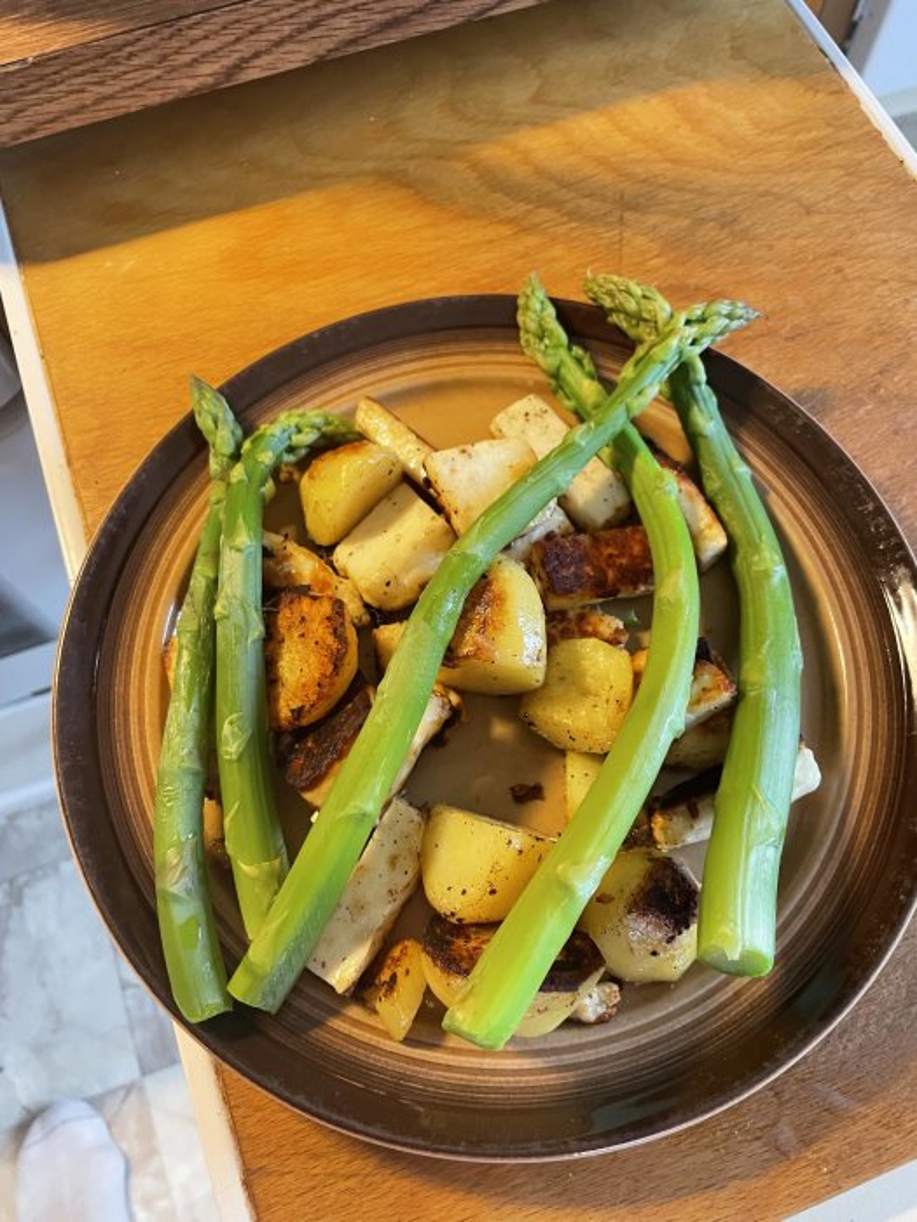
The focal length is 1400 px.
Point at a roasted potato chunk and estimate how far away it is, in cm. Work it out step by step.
Location: (371, 898)
Opposite edges: (330, 985), (413, 807)
Size in the image = √((413 − 330)² + (985 − 807)²) = 196 px
True size ≈ 6.0 cm
Distance from the camera = focal length × true size / size in the image = 1400 × 6.0 / 196 = 42.9 cm
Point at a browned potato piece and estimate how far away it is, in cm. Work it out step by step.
Location: (468, 950)
Opposite edges: (423, 952), (591, 988)
Size in the image = √((591 − 423)² + (988 − 952)²) = 172 px
True size ≈ 5.0 cm
Distance from the camera = focal length × true size / size in the image = 1400 × 5.0 / 172 = 40.7 cm
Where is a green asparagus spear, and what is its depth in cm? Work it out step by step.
Location: (627, 753)
Opposite edges: (502, 1046), (648, 449)
Size in the image = √((648 − 502)² + (1046 − 449)²) = 615 px
True size ≈ 17.7 cm
Distance from the camera = focal length × true size / size in the image = 1400 × 17.7 / 615 = 40.3 cm
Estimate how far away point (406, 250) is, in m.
0.553
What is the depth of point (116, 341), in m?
0.533
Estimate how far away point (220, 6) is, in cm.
50.2
